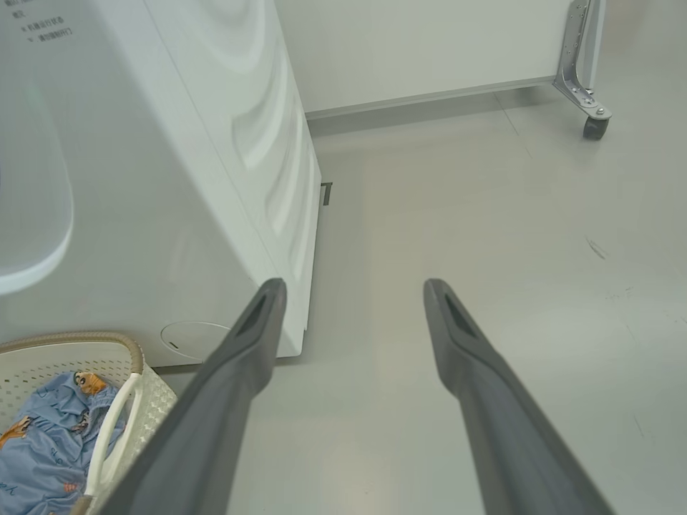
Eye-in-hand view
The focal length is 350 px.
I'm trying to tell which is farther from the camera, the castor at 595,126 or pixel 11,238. castor at 595,126
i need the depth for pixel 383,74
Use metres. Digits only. 0.877
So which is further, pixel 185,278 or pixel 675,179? pixel 675,179
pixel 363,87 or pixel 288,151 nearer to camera pixel 288,151
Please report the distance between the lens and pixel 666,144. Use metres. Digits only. 0.743
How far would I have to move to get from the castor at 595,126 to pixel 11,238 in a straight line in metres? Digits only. 1.040
